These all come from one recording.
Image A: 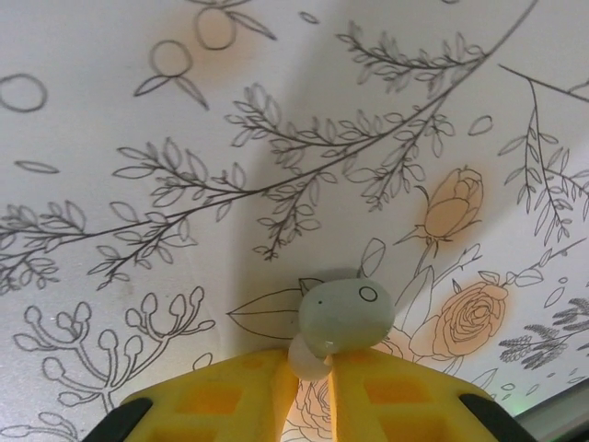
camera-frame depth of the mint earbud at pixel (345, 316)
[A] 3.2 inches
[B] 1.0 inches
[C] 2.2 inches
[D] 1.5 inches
[A] 3.2 inches
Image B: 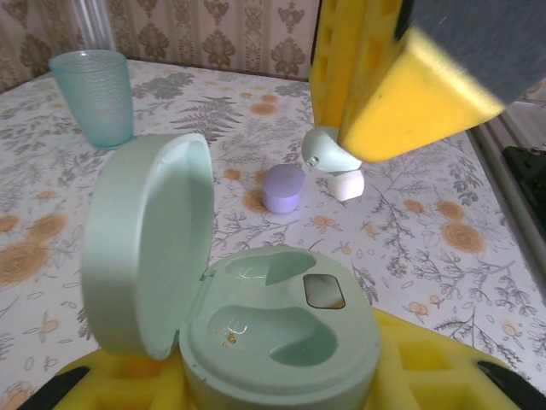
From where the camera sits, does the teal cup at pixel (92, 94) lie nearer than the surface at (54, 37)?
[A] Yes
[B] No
[A] Yes
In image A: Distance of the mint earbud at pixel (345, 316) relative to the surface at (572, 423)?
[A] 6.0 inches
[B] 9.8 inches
[A] 6.0 inches
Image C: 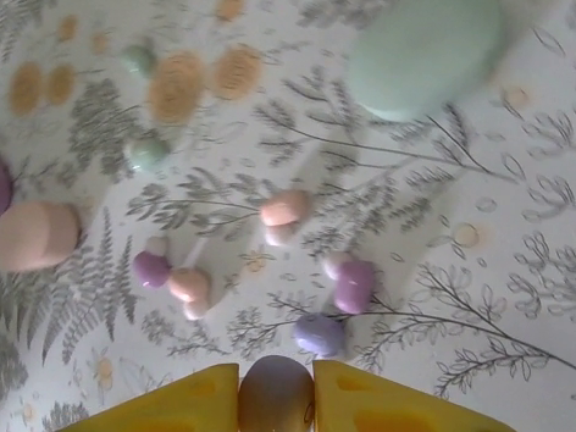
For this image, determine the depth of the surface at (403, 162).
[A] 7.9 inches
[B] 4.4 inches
[A] 7.9 inches
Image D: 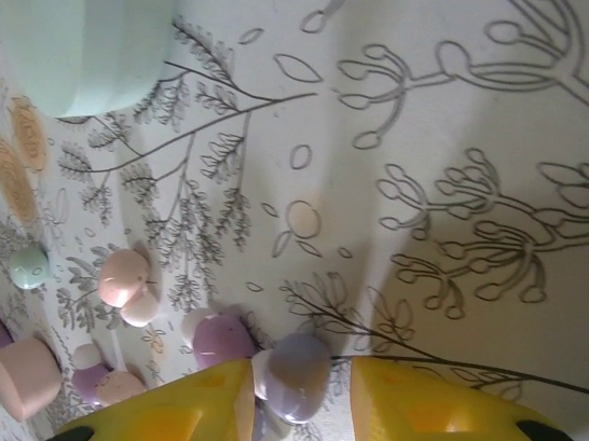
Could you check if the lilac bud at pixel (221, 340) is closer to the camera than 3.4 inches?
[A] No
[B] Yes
[A] No
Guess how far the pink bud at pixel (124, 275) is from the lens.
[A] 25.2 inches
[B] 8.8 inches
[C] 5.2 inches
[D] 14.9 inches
[C] 5.2 inches
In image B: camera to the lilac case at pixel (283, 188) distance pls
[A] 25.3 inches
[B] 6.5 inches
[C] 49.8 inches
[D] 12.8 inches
[D] 12.8 inches
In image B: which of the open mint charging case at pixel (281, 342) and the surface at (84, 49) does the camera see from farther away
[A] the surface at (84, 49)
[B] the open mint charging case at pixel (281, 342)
[A] the surface at (84, 49)
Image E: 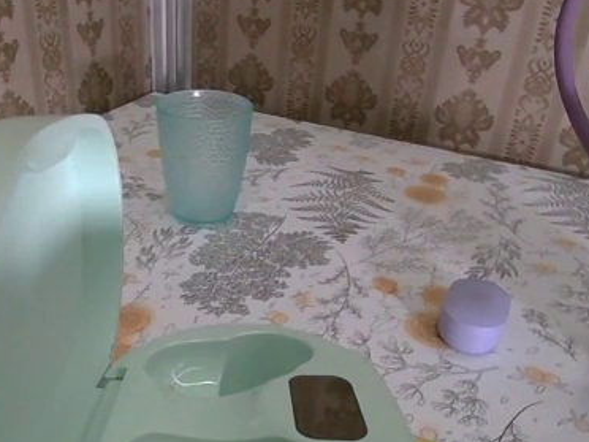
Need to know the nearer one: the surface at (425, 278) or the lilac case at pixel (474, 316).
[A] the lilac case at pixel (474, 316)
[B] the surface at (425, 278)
[A] the lilac case at pixel (474, 316)
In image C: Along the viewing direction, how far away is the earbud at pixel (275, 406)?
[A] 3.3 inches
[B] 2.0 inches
[A] 3.3 inches
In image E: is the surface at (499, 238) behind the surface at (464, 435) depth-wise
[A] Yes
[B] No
[A] Yes
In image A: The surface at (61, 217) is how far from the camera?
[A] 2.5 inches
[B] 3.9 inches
[A] 2.5 inches
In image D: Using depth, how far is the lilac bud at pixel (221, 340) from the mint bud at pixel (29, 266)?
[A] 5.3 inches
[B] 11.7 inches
[A] 5.3 inches
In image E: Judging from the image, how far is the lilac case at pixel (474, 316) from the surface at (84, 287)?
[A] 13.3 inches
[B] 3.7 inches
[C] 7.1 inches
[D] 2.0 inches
[A] 13.3 inches
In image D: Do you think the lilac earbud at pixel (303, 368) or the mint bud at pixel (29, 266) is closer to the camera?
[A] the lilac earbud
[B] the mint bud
[A] the lilac earbud
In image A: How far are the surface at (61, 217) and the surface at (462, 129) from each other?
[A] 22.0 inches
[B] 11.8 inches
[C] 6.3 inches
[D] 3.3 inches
[D] 3.3 inches
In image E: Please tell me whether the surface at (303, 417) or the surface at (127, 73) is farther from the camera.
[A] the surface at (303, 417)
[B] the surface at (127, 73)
[B] the surface at (127, 73)
